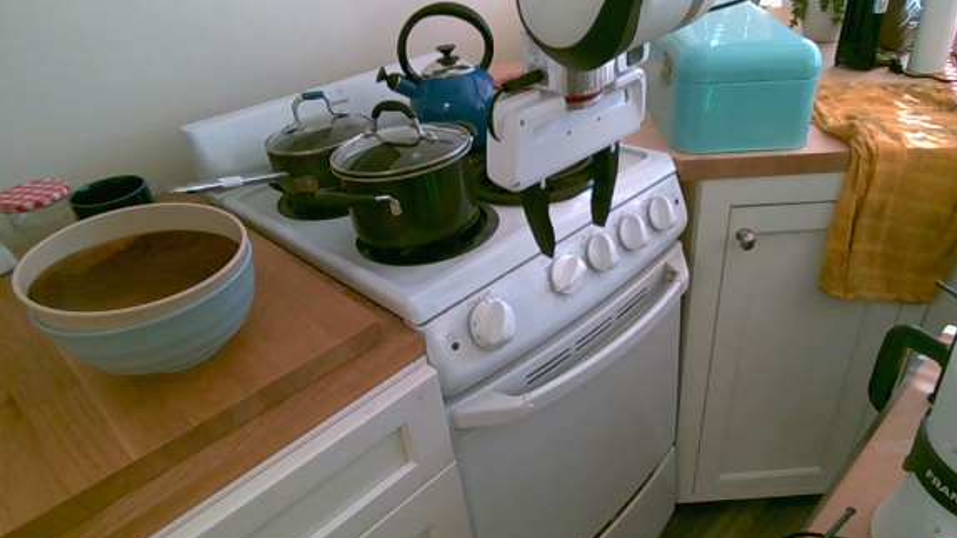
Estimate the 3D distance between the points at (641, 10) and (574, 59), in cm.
5.5
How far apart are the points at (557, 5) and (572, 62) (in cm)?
4.2
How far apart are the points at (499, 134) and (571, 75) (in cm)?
8.1
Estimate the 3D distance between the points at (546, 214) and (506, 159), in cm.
9.0
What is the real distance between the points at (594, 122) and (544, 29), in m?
0.201
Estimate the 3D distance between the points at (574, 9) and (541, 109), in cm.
15.8
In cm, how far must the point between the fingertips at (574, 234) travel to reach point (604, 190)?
5.7
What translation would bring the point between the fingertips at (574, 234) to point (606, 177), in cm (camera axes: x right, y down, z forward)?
3.3, -5.9, -1.6
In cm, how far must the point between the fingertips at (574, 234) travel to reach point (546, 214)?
7.2
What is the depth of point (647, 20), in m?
0.463
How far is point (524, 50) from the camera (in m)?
0.598
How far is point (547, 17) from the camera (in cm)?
44.9
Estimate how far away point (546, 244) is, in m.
0.687
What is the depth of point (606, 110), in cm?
65.7
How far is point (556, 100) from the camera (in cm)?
60.2
